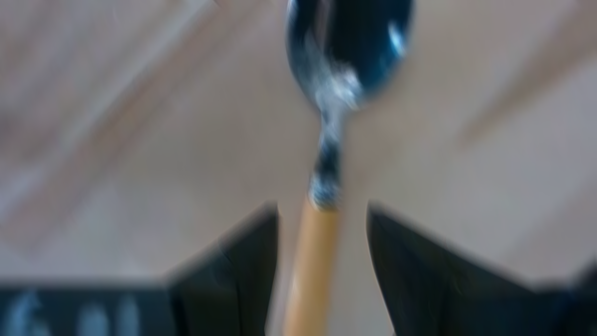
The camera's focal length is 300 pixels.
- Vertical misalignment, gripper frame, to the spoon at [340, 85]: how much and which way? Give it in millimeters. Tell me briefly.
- Shift 46 millimetres up to line up.
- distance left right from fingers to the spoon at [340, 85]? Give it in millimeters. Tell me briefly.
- 5 millimetres to the right, approximately.
